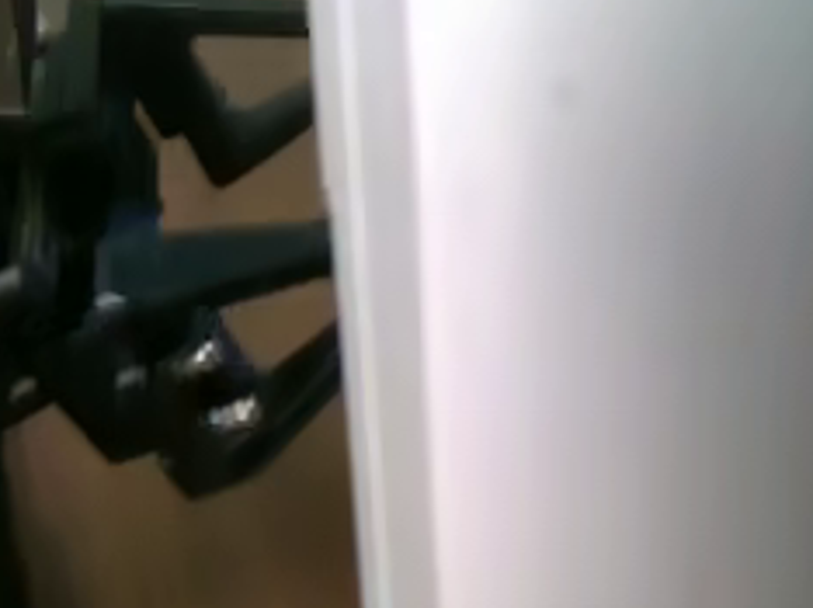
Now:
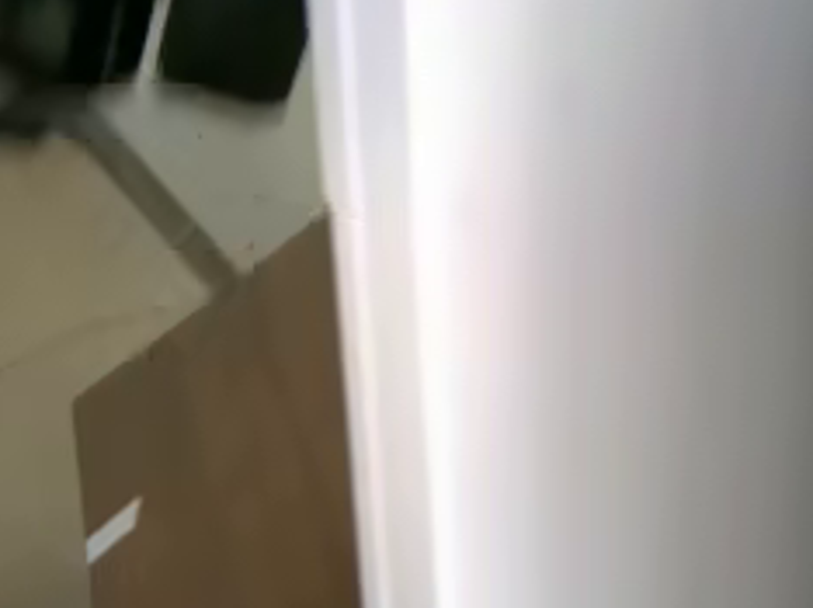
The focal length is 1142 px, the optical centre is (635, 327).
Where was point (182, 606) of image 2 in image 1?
out of view
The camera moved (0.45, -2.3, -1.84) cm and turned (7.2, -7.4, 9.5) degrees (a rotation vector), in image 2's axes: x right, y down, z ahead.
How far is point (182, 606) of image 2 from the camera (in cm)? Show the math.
Match in image 1: out of view, so can't triangulate
Depth by eye ≈ 63.9 cm
